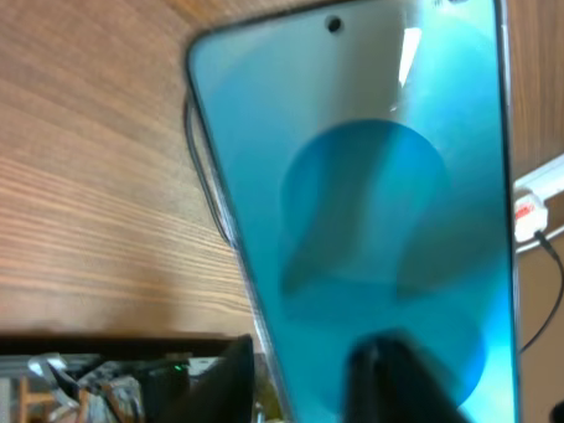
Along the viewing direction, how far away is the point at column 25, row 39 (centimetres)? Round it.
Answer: Looks like 18 cm.
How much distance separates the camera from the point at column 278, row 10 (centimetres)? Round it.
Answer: That's 19 cm.
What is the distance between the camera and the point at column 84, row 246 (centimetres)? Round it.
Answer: 31 cm, roughly.
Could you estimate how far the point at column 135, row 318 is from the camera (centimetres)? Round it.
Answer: It's about 45 cm away.
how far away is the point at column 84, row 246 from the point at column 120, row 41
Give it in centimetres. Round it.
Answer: Approximately 17 cm.
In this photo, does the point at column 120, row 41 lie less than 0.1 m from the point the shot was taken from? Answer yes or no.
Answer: No
